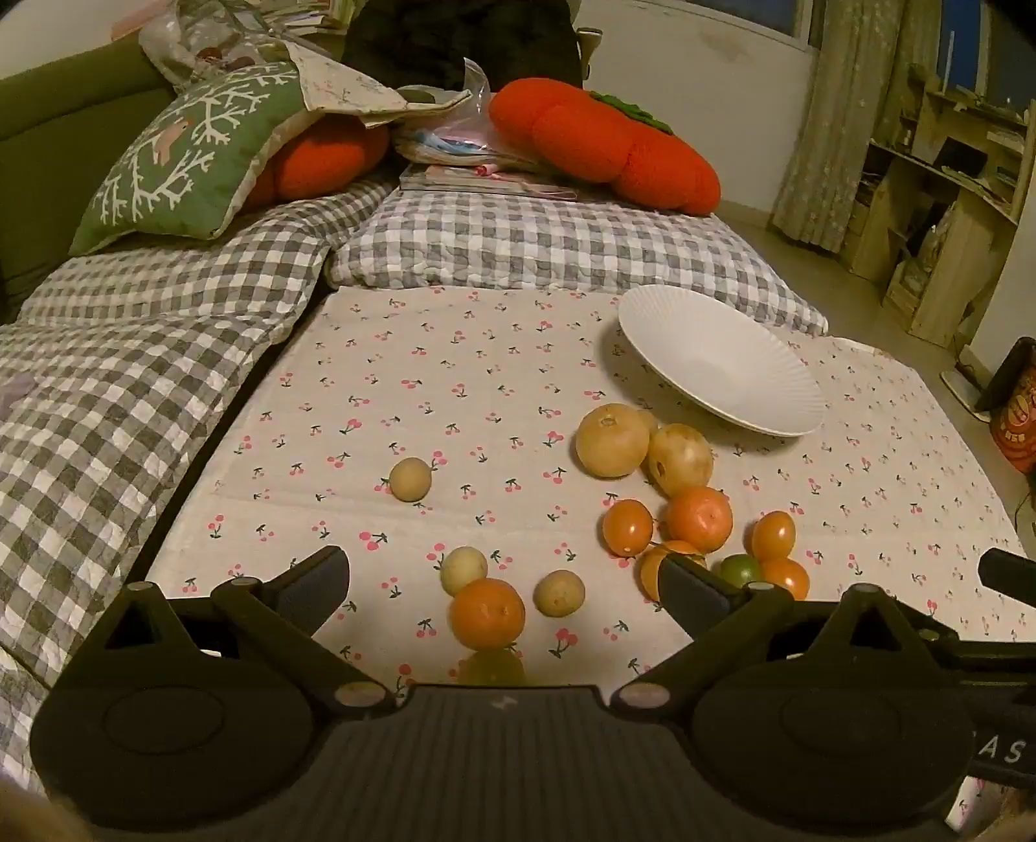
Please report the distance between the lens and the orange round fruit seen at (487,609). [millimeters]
229mm.
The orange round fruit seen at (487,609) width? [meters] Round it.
0.04m.
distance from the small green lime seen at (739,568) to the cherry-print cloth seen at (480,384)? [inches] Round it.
10in.
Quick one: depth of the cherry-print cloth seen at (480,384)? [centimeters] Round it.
40cm.
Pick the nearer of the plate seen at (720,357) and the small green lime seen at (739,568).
The small green lime.
